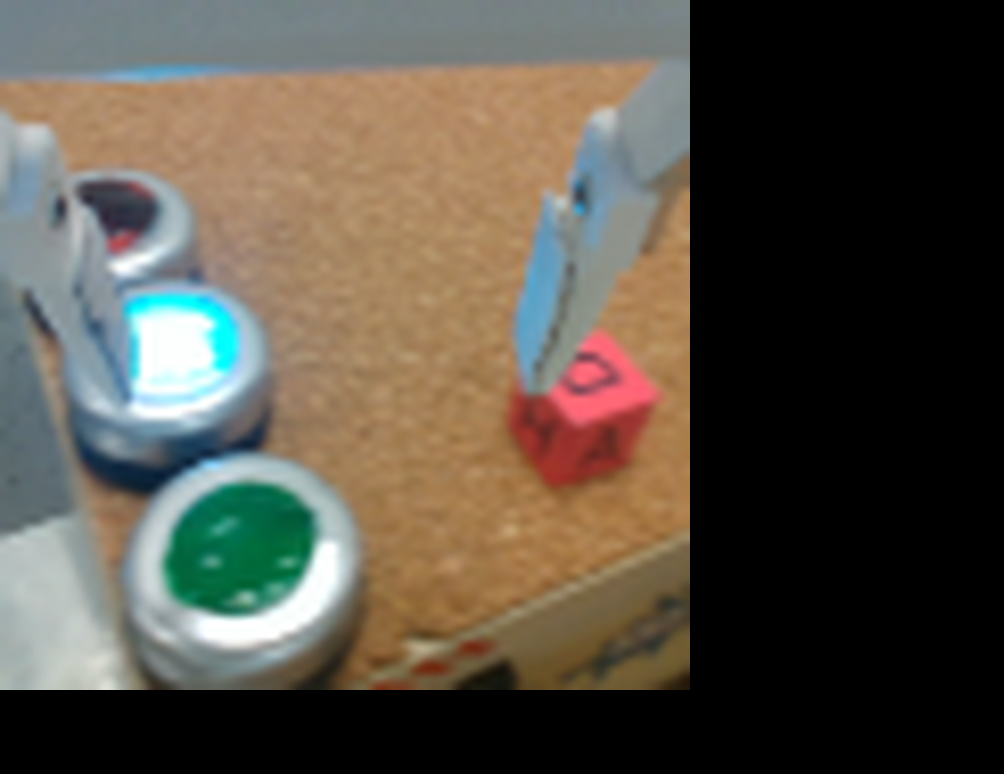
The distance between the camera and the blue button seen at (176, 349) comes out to 29 centimeters.
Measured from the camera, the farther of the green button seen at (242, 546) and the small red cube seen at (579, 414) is the small red cube.
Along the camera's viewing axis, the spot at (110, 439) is 28 centimeters out.
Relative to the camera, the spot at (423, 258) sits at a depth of 38 centimeters.
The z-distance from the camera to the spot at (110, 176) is 35 centimeters.
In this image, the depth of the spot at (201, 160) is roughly 42 centimeters.
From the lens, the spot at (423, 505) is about 30 centimeters away.
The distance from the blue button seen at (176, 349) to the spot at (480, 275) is 15 centimeters.
